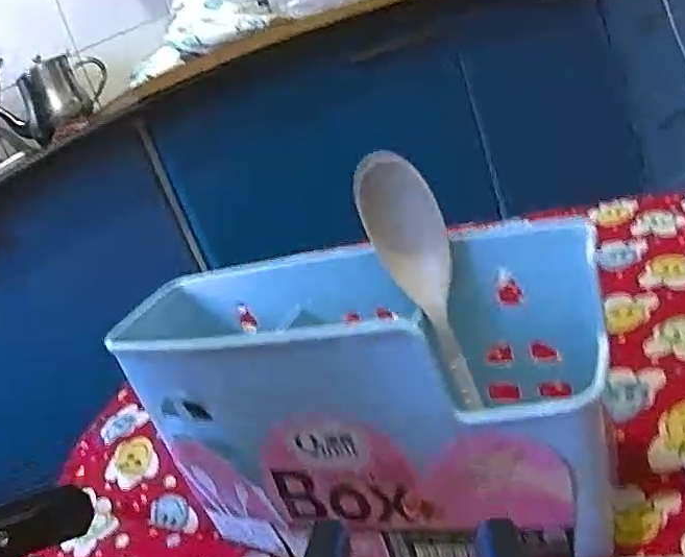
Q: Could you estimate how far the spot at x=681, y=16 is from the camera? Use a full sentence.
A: The distance from the camera to the spot at x=681, y=16 is 119.5 centimetres.
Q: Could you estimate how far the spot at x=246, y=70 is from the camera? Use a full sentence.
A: The distance from the camera to the spot at x=246, y=70 is 76.3 centimetres.
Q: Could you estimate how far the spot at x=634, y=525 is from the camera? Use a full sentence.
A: The distance from the camera to the spot at x=634, y=525 is 22.9 centimetres.
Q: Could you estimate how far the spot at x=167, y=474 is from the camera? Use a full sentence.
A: The distance from the camera to the spot at x=167, y=474 is 36.8 centimetres.
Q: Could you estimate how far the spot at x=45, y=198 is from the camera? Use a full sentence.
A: The distance from the camera to the spot at x=45, y=198 is 66.9 centimetres.
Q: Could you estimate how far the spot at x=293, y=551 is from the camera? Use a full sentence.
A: The distance from the camera to the spot at x=293, y=551 is 25.3 centimetres.
